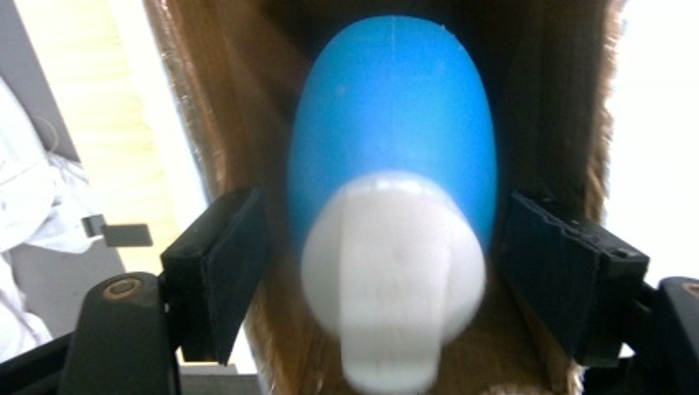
**Question:** Which one's nearer, the spot at 182,22 or the blue bottle at 396,134?
**Answer:** Going with the blue bottle at 396,134.

**Question:** How far away from the viewer does the spot at 167,198 sit (centimeters)?
**Answer:** The spot at 167,198 sits about 29.8 cm away.

**Question:** Which one is more distant from the lens: the spot at 592,236 or the spot at 103,127?
**Answer:** Probably the spot at 103,127.

**Question:** Looking at this photo, is the spot at 386,107 or the spot at 258,232 farther from where the picture was taken?
**Answer:** Farther: the spot at 258,232

